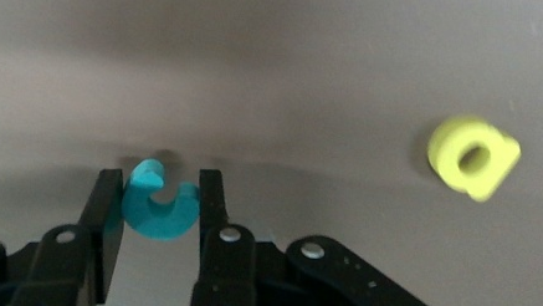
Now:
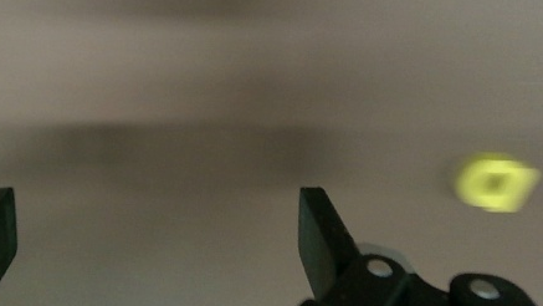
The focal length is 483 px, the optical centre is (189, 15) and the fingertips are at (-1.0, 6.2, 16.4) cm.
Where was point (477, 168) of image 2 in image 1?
[455, 135]
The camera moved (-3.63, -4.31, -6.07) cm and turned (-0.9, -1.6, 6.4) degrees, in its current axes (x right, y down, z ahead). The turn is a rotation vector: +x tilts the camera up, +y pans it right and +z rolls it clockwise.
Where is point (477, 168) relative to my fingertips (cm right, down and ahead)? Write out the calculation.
Same point in image 1: (455, 135)
Lens distortion: small
Without the rotation = (455, 135) rotated by (0.9, 1.6, -6.4) degrees = (483, 97)
Disparity in y = 97 - 168 = -71 px
Pixels from centre = 97 - 15 = 82 px
Depth = (focal length * move down - pixels from centre * move ahead) / disparity = (483 * (-4.31) - 82 * (-6.07)) / (-71) = (-2081.73 - (-497.74)) / (-71) = -1583.99 / (-71) = 22.3 cm
Right of the camera ≈ 13.5 cm
Down from the camera ≈ 7.1 cm
Offset = (right, down, depth) - fingertips = (13.5, 7.1, 22.3) - (-1.0, 6.2, 16.4) = (14.5, 0.9, 5.9) cm
Would closing now pinch that exact spot? no
